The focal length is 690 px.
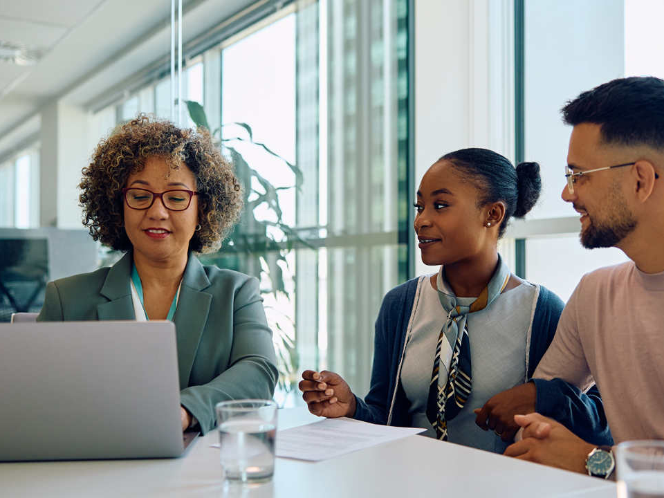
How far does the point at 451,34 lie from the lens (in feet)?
11.4

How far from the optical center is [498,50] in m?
3.34

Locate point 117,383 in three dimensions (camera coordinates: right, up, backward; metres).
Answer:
(-0.32, -0.20, -1.04)

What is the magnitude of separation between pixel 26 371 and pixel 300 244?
2.45m

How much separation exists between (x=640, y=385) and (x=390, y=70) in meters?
2.64

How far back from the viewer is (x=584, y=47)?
3015 mm

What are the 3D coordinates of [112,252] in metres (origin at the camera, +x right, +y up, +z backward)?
(-0.92, -0.02, -2.95)

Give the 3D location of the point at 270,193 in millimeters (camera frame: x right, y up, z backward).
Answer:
(-299, 271, -3376)

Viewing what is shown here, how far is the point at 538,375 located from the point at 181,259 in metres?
0.96

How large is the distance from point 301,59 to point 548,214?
4.79 feet

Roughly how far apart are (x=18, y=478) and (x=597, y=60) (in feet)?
8.97

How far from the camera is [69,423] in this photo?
3.52 feet

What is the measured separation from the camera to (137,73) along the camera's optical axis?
10.2 ft

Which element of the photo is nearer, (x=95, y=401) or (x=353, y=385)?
(x=95, y=401)

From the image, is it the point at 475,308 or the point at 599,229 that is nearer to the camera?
the point at 599,229

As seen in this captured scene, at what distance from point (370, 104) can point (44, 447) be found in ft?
9.30

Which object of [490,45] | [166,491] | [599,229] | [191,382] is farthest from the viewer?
[490,45]

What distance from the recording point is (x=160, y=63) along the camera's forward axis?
3.15 metres

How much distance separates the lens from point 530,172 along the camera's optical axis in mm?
1992

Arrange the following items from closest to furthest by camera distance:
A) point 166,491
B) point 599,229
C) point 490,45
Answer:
point 166,491, point 599,229, point 490,45

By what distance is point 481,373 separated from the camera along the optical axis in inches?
67.5

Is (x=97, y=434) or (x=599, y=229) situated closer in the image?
(x=97, y=434)

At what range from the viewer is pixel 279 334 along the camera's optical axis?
3.35m
